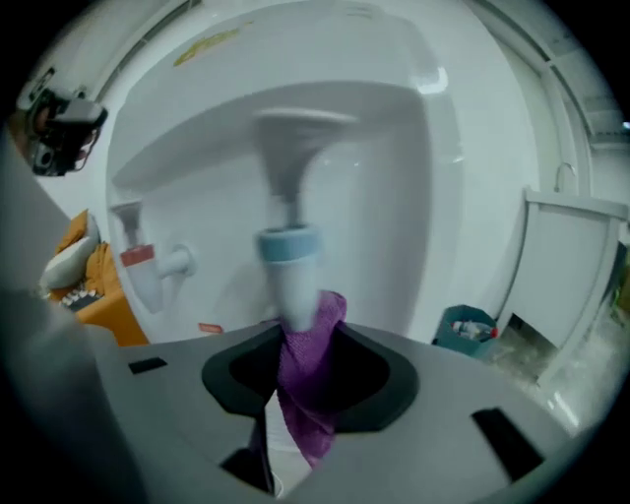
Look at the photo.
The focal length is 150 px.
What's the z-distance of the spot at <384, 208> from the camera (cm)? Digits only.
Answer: 10.6
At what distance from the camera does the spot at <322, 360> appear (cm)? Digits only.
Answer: 8.8
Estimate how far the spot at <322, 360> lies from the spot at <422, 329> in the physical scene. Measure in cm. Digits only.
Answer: 13.4
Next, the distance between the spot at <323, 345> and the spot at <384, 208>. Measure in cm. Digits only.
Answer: 10.9
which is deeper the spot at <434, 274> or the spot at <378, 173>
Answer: spot at <434, 274>
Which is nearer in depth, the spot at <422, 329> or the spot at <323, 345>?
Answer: spot at <323, 345>
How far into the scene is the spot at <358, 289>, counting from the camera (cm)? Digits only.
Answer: 12.0
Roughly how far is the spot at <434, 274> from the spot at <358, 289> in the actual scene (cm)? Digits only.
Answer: 8.3
